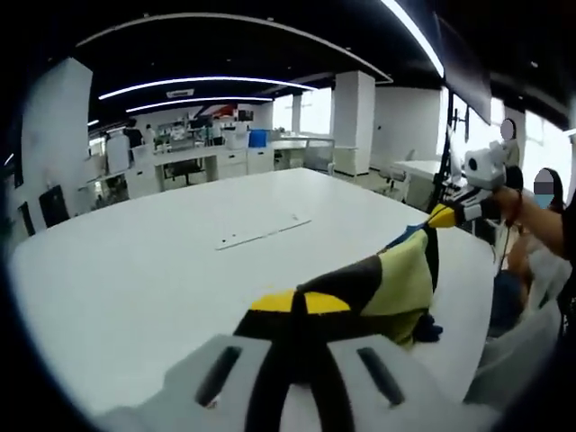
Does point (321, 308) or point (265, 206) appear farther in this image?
point (265, 206)

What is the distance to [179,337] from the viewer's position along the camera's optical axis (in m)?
0.206

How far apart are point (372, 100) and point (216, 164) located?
410.6cm

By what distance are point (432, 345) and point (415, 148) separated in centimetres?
510.0

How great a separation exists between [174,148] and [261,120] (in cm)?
370.6

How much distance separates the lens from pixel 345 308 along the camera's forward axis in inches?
3.39

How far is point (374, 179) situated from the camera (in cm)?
418.3

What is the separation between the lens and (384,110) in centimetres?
434.5

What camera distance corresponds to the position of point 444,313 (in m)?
0.244

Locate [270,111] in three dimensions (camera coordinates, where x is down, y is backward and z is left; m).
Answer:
(-3.681, -6.212, 0.956)

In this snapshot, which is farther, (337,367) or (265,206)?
(265,206)

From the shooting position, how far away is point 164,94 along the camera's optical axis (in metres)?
4.102

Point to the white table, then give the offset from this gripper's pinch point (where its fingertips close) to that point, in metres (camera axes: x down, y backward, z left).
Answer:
(162, 270), offset (0.081, -0.210, 0.300)

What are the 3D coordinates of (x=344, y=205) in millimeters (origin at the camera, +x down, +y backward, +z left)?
(-24, -707, -181)

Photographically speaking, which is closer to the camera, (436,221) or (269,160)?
(436,221)

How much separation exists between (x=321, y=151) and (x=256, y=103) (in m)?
4.927

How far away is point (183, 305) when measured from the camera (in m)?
0.266

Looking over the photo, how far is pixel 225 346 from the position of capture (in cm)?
5.6
